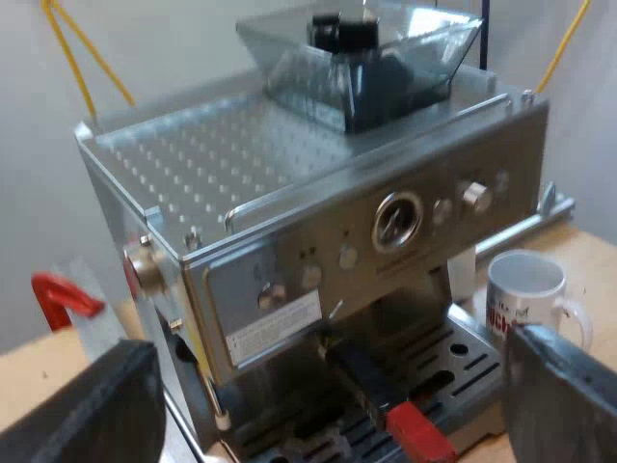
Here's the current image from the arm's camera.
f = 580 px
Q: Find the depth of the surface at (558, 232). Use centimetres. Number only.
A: 86.3
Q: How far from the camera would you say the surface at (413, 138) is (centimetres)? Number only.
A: 41.7
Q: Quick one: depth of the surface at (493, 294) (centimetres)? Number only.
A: 65.4
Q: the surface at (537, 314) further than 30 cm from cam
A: Yep.
